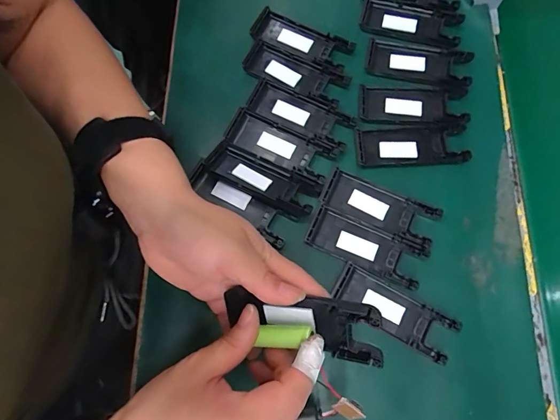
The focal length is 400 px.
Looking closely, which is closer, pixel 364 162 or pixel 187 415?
pixel 187 415

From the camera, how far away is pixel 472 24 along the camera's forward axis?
16.61 inches

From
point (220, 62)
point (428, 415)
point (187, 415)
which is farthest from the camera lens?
point (220, 62)

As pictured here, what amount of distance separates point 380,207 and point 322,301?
148 millimetres

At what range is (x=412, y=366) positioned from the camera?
12.86 inches

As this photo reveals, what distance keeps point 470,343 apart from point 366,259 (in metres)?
0.109

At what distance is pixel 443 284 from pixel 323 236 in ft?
0.364

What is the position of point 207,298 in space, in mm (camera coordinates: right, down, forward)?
(-53, 65, 290)

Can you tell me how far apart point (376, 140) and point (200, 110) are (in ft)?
0.600

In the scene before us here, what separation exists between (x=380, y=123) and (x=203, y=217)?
0.222 m

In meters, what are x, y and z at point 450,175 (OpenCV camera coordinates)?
(0.158, -0.032, 0.367)

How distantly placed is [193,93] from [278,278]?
0.245 metres

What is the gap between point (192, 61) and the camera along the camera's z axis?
0.405 m

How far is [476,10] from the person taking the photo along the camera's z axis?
43.0 cm

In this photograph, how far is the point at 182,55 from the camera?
1.326 ft

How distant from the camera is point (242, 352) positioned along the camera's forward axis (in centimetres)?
24.1

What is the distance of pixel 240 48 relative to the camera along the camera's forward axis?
1.315 ft

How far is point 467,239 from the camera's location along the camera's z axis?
354mm

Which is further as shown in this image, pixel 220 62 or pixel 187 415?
pixel 220 62

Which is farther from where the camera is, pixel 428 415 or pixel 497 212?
pixel 497 212

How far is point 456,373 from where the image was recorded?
1.067 feet

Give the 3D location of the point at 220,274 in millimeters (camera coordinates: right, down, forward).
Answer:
(-36, 39, 240)

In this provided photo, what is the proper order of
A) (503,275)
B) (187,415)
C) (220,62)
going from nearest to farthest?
(187,415), (503,275), (220,62)
